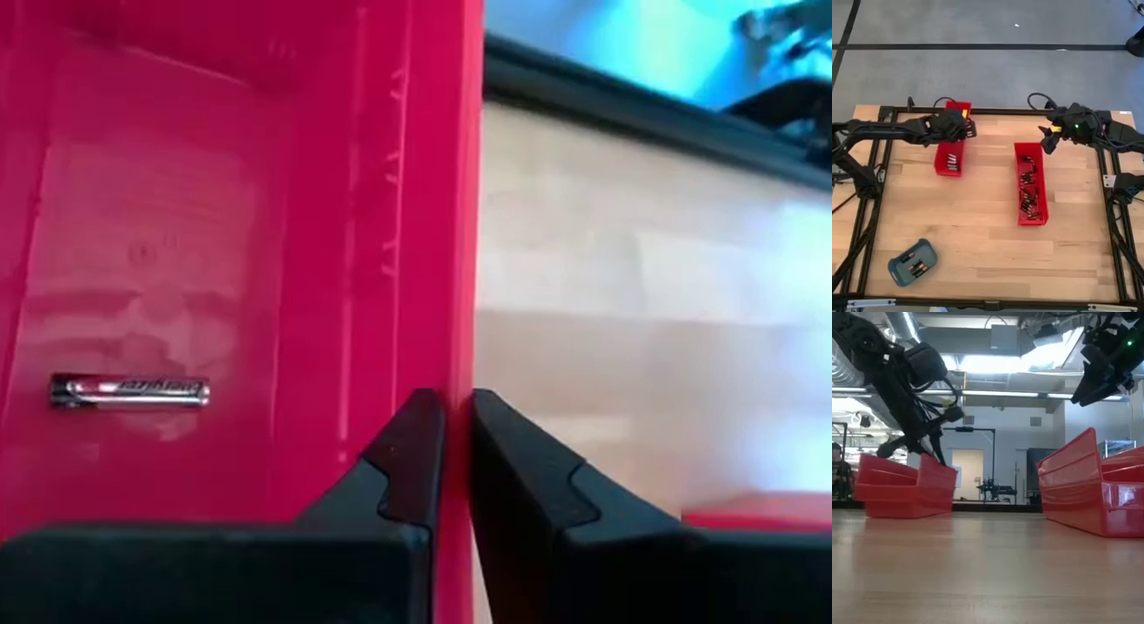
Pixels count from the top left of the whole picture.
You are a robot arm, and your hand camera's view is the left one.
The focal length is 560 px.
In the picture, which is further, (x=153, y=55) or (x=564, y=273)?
(x=564, y=273)

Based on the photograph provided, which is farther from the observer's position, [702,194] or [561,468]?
[702,194]

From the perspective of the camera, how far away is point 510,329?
0.242 m

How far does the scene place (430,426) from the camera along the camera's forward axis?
0.281 feet

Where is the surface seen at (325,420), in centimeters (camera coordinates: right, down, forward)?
(-2.5, 2.9, 14.9)

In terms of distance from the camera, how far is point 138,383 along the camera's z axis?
0.156 meters

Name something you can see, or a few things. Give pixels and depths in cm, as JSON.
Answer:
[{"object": "shorter red plastic tray", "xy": [326, 261], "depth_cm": 16.1}]

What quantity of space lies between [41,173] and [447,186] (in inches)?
4.69

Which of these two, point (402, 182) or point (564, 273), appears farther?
point (564, 273)

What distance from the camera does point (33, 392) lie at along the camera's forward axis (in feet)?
0.474

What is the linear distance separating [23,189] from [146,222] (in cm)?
3.3

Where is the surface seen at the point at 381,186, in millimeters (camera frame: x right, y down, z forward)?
(-9, -32, 142)

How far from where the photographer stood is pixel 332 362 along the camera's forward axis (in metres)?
0.151

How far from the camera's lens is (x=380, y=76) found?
15.1 cm

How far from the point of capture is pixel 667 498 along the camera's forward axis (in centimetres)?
27.3

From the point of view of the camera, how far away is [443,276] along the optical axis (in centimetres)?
11.6

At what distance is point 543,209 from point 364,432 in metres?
0.169

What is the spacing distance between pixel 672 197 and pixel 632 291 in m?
0.073
